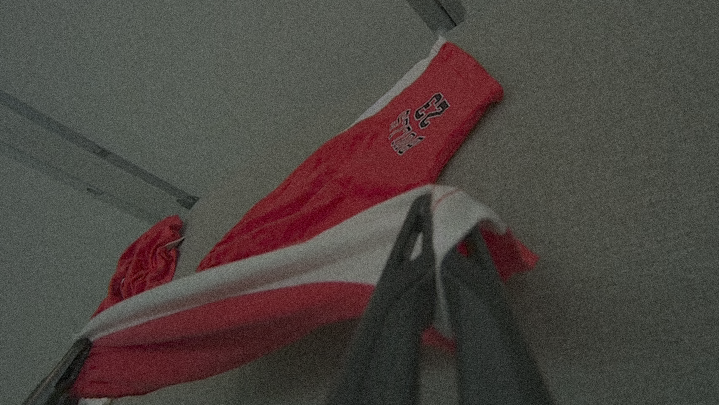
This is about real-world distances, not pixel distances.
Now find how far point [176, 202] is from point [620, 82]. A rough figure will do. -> 1377 mm.
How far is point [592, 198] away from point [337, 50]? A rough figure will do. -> 709 mm.
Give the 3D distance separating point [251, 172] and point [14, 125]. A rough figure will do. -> 941 mm.
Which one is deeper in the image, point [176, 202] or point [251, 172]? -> Point [176, 202].
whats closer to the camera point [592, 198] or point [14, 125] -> Point [592, 198].
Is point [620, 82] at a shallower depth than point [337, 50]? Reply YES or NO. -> YES.
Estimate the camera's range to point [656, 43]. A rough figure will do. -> 221 mm.
